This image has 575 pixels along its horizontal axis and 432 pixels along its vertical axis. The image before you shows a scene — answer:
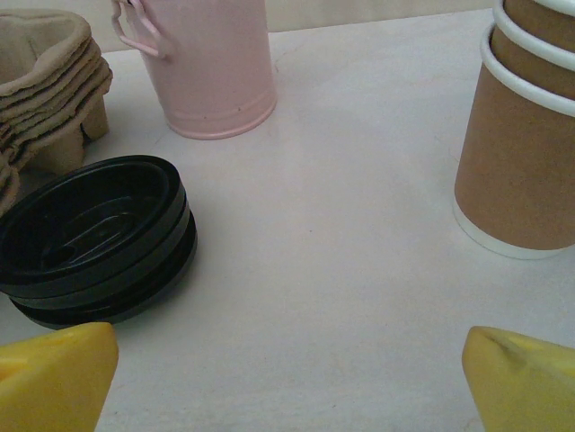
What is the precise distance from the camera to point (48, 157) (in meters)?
0.225

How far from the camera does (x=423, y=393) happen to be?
5.61 inches

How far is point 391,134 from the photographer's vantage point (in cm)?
24.9

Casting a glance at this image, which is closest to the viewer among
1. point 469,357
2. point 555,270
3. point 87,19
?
point 469,357

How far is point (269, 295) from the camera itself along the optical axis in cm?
17.6

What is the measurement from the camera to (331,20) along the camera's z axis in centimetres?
40.7

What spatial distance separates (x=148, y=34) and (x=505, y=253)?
0.754ft

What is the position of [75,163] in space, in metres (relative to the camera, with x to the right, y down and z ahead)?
(-0.148, -0.037, 0.246)

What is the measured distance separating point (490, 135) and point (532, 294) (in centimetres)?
8.0

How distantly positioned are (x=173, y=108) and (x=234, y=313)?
0.155 meters

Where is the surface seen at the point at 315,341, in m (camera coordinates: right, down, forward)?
(0.014, 0.057, 0.160)

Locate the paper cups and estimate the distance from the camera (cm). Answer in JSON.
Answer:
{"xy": [526, 144], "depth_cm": 13.1}

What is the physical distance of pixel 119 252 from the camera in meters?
0.137

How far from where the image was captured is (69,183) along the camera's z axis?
187 mm

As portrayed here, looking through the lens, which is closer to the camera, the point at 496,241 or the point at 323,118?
the point at 496,241

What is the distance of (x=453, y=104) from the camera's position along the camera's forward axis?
266 mm

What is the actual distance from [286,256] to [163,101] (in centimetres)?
14.9

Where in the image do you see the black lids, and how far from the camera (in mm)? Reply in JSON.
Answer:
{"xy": [94, 238], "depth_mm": 178}

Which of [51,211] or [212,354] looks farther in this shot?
[51,211]
